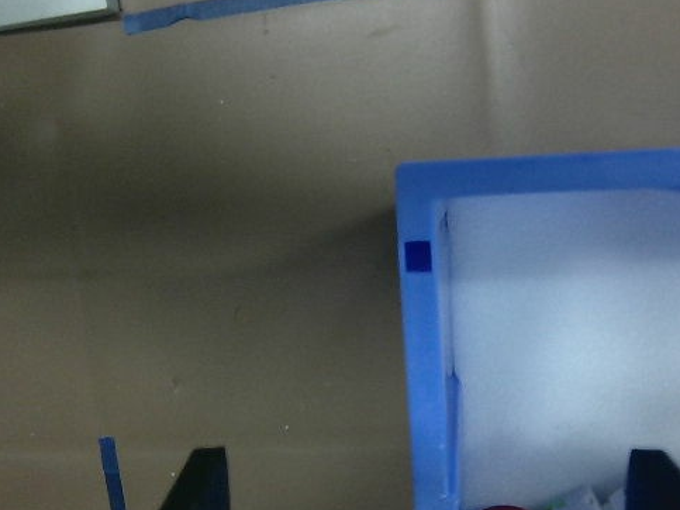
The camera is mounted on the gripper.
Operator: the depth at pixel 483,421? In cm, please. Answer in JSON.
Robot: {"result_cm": 32.5}
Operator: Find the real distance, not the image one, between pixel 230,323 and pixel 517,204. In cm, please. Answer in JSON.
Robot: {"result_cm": 16.8}
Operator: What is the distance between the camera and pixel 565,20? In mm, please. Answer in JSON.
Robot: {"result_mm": 310}
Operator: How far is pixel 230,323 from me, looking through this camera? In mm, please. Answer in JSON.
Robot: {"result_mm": 364}
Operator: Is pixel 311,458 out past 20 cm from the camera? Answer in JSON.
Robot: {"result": true}
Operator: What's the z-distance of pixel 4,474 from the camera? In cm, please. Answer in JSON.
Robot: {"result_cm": 40.7}
